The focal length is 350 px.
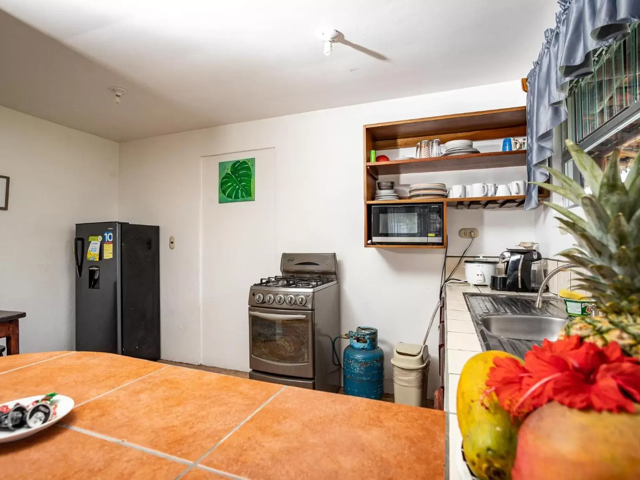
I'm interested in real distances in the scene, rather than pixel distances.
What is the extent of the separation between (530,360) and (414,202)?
7.52 feet

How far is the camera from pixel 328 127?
10.5ft

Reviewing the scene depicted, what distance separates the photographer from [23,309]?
10.3 ft

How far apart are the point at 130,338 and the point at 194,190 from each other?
5.41 feet

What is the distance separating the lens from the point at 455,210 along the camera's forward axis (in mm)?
2850

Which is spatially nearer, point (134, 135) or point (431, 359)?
point (431, 359)

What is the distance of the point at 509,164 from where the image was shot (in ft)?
8.83

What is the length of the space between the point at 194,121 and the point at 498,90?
9.05 ft

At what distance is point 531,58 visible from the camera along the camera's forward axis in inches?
93.4

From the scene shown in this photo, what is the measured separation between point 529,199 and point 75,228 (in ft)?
13.5

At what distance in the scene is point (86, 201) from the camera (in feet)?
12.2

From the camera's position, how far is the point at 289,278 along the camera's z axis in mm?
3026

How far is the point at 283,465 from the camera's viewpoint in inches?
21.3

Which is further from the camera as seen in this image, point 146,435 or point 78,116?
point 78,116

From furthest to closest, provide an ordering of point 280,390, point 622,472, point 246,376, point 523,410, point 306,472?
1. point 246,376
2. point 280,390
3. point 306,472
4. point 523,410
5. point 622,472

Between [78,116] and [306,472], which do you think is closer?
[306,472]

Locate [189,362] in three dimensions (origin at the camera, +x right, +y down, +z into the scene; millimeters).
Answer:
(-1423, 1325, 3706)

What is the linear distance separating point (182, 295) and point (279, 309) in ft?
5.38

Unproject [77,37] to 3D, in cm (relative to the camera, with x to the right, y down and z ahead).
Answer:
(-144, -120, 201)

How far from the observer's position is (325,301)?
278 centimetres

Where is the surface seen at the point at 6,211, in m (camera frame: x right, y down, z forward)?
(-2.81, -0.25, 3.01)

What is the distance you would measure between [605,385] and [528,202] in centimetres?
227

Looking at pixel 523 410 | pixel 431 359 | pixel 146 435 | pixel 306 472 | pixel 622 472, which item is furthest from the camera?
pixel 431 359
